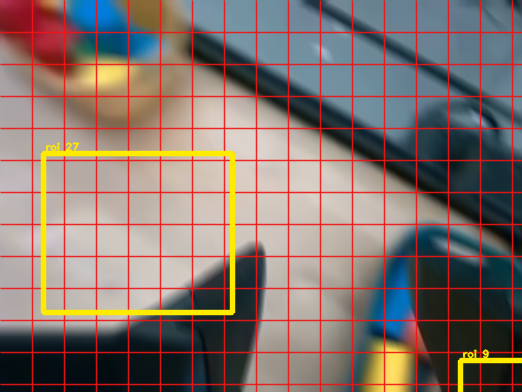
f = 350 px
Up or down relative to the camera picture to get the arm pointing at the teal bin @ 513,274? down
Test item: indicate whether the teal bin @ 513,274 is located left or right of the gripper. right
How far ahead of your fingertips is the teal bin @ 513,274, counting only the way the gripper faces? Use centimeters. about 12 cm
